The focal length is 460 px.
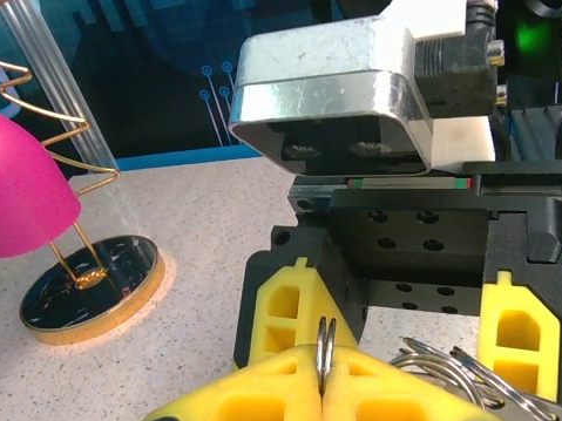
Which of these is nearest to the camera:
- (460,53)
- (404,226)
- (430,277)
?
(460,53)

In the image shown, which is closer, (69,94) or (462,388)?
(462,388)

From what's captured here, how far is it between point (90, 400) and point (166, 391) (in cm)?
7.0

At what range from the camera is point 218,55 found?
2.372ft

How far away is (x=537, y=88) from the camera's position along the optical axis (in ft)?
2.018

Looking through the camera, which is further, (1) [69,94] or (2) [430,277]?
(1) [69,94]

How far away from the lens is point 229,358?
40.7cm

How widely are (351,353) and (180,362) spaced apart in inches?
14.37

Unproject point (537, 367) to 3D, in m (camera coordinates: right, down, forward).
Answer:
(0.062, 0.038, 0.105)

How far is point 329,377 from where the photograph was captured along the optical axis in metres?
0.076

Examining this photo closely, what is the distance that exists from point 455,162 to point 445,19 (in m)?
0.063

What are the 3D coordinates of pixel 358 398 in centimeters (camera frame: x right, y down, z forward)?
(1.2, 2.9, 7.0)

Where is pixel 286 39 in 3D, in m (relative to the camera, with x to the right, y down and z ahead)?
(0.001, -0.038, 0.102)

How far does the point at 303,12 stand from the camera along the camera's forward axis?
0.650 metres

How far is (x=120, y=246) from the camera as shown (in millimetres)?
568

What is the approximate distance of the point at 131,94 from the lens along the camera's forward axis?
809mm

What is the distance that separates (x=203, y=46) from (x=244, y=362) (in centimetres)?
66.3

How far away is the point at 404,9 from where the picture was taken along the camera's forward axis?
0.313 feet

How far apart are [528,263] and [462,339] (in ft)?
0.871

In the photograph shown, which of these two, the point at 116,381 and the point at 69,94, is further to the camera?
the point at 69,94

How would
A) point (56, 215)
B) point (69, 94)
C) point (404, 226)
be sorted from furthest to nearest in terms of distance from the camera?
1. point (69, 94)
2. point (56, 215)
3. point (404, 226)

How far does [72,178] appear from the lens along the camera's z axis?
2.784ft

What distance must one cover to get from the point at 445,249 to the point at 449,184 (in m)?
0.021
